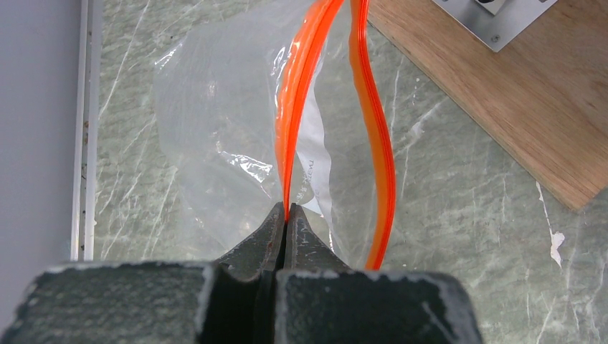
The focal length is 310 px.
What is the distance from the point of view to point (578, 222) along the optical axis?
310mm

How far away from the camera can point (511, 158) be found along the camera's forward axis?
32.9cm

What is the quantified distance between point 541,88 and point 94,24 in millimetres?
578

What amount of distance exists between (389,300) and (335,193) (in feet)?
1.027

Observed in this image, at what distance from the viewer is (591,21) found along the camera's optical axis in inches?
13.19

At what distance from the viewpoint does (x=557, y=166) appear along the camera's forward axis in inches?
12.23

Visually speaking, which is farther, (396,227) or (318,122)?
(318,122)

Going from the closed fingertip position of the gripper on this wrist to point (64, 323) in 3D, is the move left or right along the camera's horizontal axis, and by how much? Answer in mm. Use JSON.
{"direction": "left", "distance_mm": 17}

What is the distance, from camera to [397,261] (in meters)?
0.323

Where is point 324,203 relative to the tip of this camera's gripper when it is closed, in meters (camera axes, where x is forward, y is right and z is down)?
(0.193, 0.030, 0.015)

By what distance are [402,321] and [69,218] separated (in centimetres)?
48.3

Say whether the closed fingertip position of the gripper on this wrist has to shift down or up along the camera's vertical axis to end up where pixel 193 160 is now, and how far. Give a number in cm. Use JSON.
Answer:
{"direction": "up", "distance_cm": 3.4}

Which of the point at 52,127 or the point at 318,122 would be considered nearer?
the point at 318,122

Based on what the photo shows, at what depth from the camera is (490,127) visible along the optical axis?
0.328m

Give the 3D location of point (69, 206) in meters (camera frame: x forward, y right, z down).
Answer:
(0.399, -0.304, 0.043)

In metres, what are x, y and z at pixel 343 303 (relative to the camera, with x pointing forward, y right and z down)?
(0.032, 0.004, 0.013)

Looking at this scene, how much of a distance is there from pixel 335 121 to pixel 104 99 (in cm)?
30.3

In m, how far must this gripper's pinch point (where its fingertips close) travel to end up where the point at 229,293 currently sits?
0.107

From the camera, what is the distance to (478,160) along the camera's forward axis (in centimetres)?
33.2

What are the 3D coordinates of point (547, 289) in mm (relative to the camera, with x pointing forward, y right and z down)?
(301, 241, 114)

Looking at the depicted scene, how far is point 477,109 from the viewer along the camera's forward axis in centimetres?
33.2

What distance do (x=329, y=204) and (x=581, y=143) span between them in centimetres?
26.4

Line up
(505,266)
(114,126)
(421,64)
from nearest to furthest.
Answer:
(505,266), (421,64), (114,126)

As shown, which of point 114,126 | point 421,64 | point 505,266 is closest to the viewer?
point 505,266

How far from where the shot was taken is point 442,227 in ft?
1.063

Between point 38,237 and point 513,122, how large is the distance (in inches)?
21.76

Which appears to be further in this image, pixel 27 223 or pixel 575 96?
pixel 27 223
